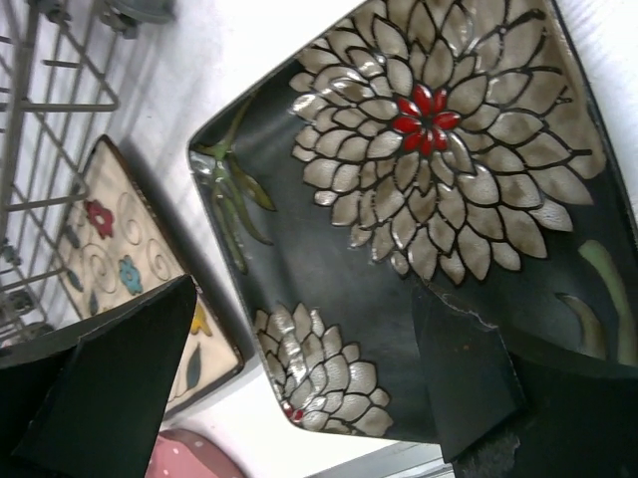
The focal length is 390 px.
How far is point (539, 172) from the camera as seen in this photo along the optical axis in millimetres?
142

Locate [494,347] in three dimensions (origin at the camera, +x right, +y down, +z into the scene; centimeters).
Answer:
(3.8, 2.2, 8.3)

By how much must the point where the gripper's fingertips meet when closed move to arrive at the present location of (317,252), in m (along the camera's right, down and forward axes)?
(0.005, -0.012, 0.067)

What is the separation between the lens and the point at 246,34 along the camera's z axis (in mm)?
217

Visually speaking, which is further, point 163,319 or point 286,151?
point 286,151

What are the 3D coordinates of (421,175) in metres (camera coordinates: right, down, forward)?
(0.045, -0.031, 0.174)

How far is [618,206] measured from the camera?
0.405 feet

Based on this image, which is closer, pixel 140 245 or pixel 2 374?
pixel 2 374

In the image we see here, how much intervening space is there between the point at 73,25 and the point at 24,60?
14.0 centimetres

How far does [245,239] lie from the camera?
0.23 m

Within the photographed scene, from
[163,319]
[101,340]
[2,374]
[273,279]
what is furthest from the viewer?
[273,279]

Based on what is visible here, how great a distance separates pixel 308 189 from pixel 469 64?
3.82 inches

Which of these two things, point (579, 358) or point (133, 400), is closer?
point (579, 358)

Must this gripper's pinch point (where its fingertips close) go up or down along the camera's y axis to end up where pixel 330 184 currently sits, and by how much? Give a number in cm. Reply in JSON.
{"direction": "up", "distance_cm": 4.8}

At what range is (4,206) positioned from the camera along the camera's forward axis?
249 millimetres

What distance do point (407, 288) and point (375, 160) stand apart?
6.4 centimetres

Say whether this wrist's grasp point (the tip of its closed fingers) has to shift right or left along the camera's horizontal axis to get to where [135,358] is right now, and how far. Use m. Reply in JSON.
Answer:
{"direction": "left", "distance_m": 0.042}

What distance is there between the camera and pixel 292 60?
0.18m

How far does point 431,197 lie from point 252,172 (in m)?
0.10

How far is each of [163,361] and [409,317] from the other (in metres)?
0.12

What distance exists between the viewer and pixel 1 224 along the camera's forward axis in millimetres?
275

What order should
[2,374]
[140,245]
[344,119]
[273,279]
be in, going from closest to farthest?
1. [2,374]
2. [344,119]
3. [273,279]
4. [140,245]

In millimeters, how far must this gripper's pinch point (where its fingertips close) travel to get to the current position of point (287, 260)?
81

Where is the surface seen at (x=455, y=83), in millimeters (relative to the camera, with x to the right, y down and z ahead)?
(53, -64, 153)

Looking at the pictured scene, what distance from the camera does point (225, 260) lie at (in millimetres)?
238

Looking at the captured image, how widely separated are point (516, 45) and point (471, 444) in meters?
0.13

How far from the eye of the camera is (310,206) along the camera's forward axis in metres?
0.21
